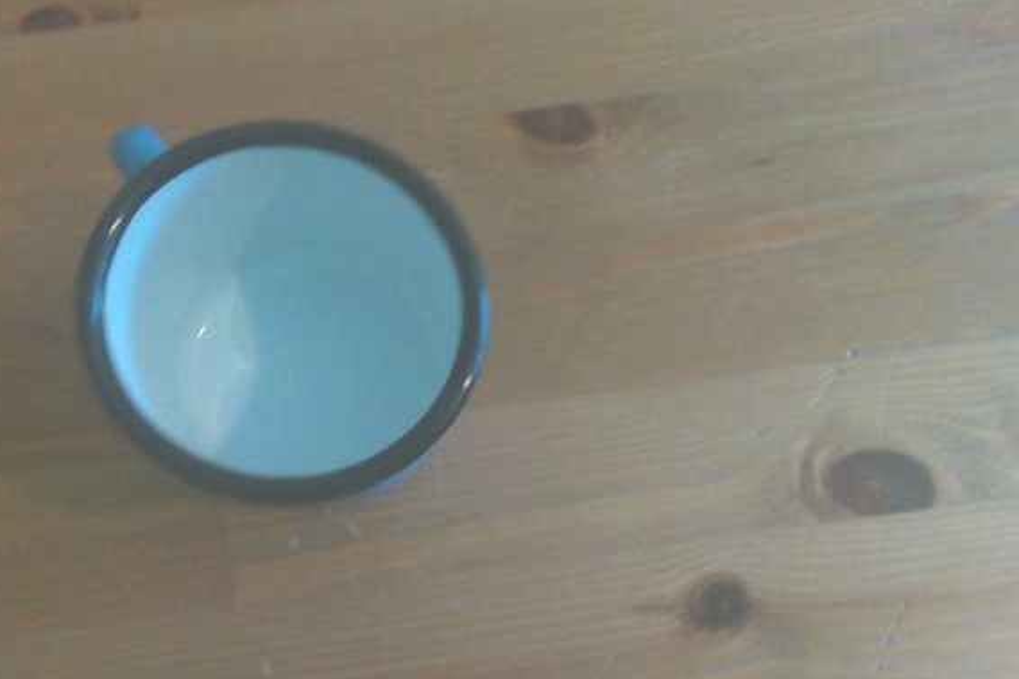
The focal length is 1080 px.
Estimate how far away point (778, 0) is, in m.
0.347
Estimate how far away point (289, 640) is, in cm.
30.1
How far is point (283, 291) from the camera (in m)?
0.309
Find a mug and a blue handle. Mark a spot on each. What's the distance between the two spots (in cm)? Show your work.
Mug: pixel (285, 296), depth ≈ 30.9 cm
Blue handle: pixel (137, 144), depth ≈ 29.3 cm
Difference in the image plane ≈ 5.5 cm
Depth difference = 30.9 - 29.3 = 1.6 cm
Distance = sqrt(difference in the image plane^2 + depth difference^2) = sqrt(5.5^2 + 1.6^2) = 5.7 cm
